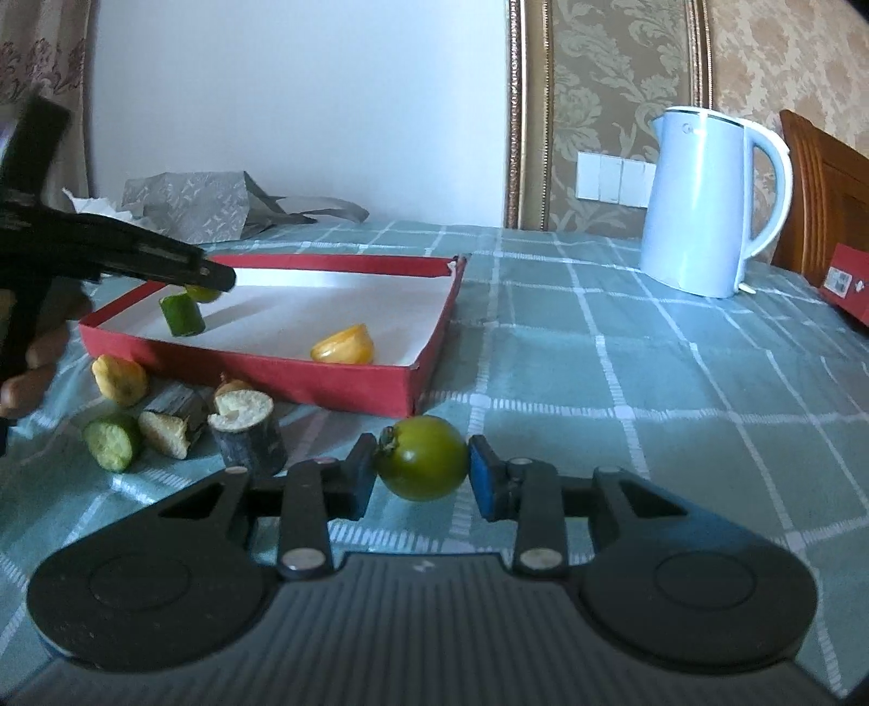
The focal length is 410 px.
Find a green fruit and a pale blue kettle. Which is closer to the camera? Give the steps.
Green fruit: pixel (421, 459), depth ≈ 12.6 cm
Pale blue kettle: pixel (698, 244), depth ≈ 39.6 cm
Comparison: 12.6 < 39.6
Closer: green fruit
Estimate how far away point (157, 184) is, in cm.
56.8
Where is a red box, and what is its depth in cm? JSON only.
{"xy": [384, 390], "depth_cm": 21.6}
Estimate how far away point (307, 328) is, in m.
0.325
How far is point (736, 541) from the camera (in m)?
0.048
